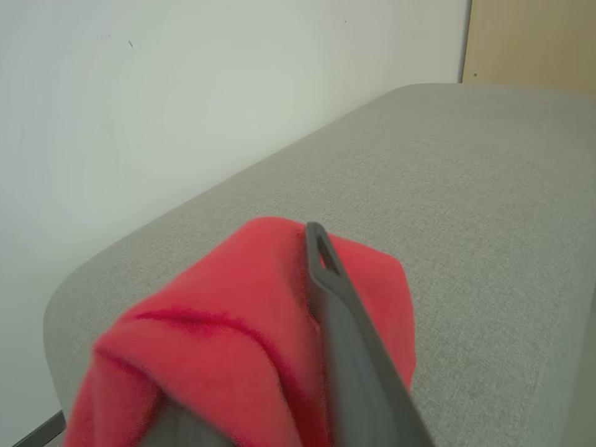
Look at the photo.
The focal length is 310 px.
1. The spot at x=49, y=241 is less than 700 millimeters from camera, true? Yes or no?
yes
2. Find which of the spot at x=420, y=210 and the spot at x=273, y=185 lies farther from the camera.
the spot at x=273, y=185
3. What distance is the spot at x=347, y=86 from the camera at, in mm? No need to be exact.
830 millimeters
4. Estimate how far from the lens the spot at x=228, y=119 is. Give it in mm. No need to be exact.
599 millimeters
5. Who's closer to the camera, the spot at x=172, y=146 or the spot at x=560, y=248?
the spot at x=560, y=248
